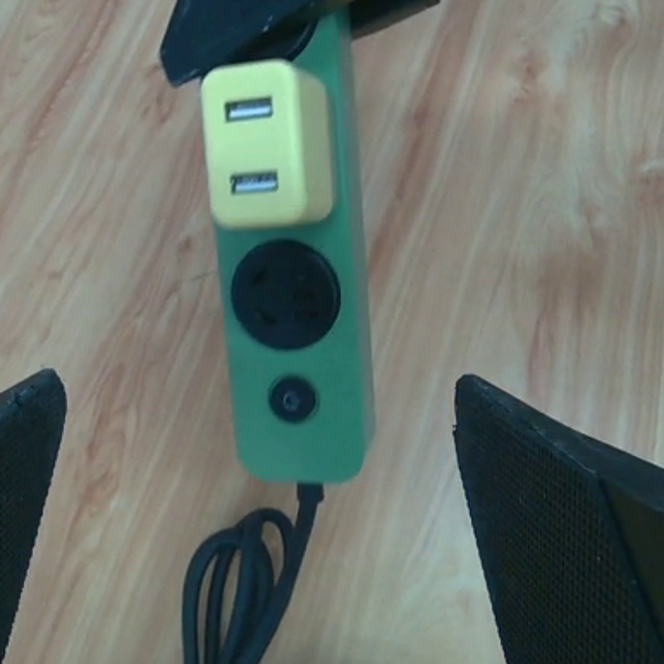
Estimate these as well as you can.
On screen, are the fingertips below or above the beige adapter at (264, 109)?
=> below
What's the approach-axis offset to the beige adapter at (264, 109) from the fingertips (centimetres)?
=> 6.3 cm
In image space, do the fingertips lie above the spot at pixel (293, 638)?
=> yes
